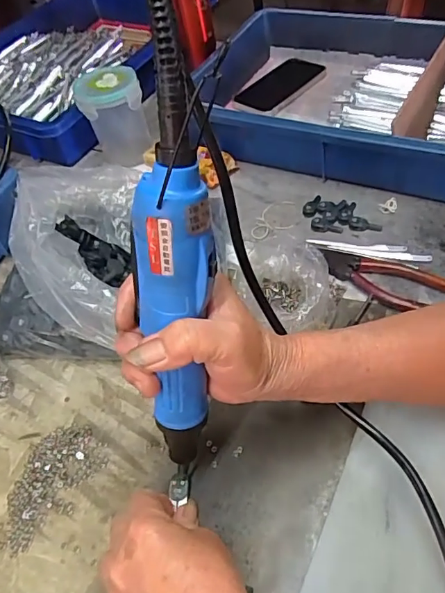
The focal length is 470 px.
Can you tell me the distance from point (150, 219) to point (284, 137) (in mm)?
342

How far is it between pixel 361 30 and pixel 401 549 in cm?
62.5

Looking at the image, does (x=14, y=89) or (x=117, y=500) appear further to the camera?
(x=14, y=89)

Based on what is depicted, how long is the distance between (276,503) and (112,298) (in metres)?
0.21

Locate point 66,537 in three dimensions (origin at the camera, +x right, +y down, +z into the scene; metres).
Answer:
(-0.109, 0.172, 0.354)

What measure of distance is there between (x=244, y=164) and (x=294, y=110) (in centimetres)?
11.9

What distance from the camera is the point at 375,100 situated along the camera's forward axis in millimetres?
566

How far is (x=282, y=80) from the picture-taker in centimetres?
67.8

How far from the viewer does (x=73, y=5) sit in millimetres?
880

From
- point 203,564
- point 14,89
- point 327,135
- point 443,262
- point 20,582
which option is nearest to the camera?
point 203,564

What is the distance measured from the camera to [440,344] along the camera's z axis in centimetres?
29.1

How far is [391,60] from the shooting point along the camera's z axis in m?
0.62

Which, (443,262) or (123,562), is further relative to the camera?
(443,262)

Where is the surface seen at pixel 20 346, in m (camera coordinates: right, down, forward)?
(-0.178, 0.043, 0.442)

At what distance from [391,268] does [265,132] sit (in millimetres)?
209

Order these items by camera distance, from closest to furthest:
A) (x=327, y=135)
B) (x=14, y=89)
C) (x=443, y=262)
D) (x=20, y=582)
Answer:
(x=20, y=582)
(x=443, y=262)
(x=327, y=135)
(x=14, y=89)

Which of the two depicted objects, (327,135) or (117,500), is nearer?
(117,500)

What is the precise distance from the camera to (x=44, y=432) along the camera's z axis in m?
0.41

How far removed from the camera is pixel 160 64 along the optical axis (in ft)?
0.63

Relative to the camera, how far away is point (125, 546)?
27.8 centimetres

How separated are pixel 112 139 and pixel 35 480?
1.391ft

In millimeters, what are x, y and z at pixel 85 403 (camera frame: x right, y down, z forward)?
(-115, 91, 420)

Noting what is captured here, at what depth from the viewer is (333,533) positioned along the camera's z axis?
1.036 feet
